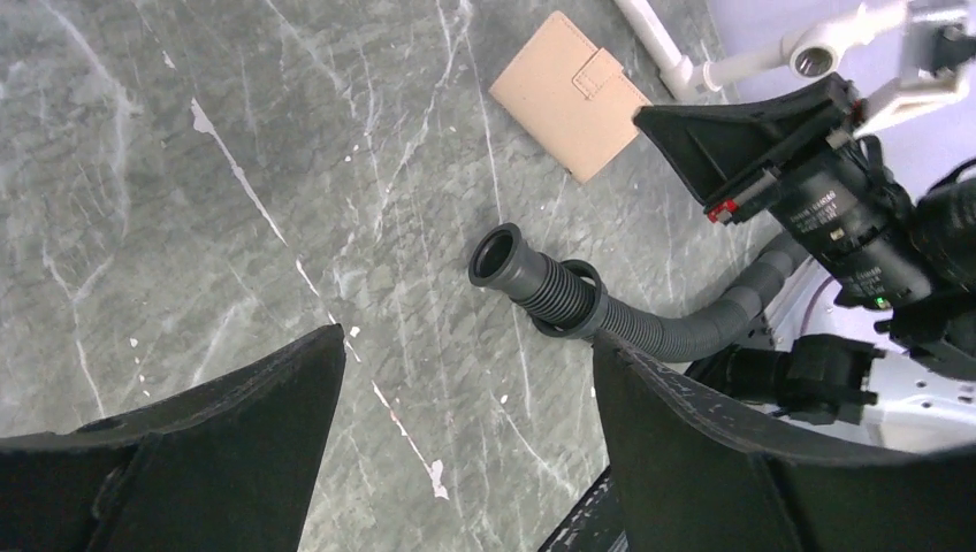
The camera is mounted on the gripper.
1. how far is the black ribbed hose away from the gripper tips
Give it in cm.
24.4 cm
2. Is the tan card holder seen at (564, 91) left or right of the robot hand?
right
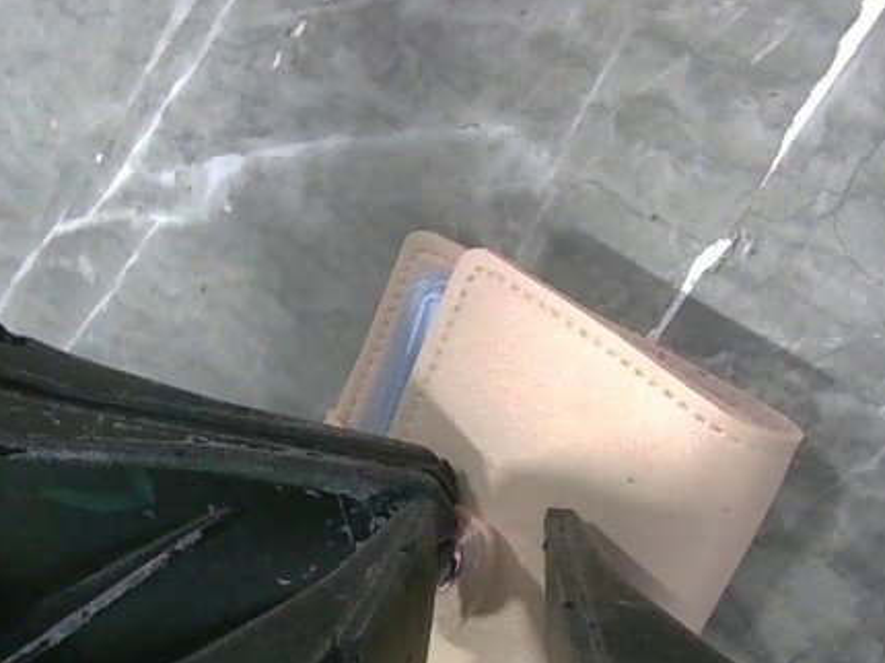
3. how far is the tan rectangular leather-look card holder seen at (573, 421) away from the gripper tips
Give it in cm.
2.3 cm
